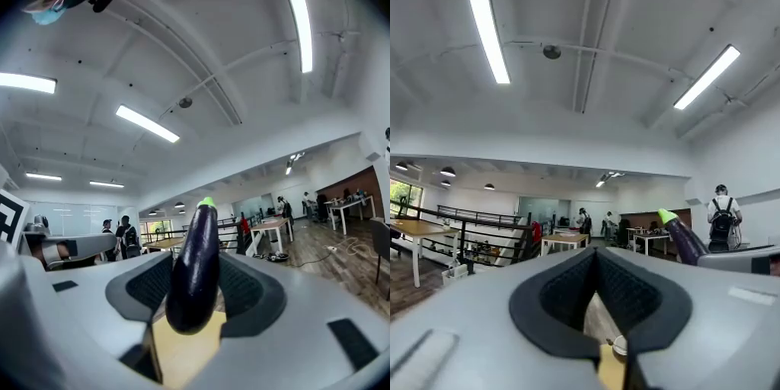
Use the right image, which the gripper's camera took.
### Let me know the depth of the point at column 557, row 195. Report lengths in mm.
Looks like 5826 millimeters.

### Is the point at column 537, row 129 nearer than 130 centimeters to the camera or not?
no

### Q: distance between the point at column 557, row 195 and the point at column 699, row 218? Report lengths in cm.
Close to 476 centimeters.

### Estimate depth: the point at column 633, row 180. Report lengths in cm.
Maybe 598 centimeters.

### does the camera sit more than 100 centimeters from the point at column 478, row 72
yes

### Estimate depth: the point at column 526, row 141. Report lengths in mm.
The depth is 2840 millimeters.

